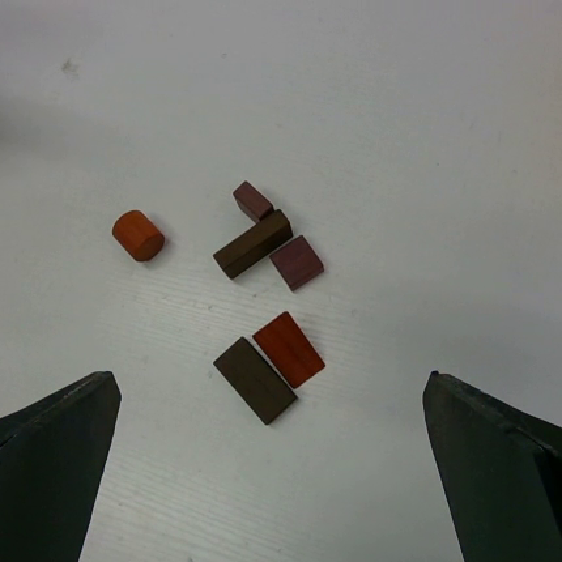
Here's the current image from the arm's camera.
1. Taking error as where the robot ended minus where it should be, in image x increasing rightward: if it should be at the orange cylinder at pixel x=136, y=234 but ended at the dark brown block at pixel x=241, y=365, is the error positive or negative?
positive
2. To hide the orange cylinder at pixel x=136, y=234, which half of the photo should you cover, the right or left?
left
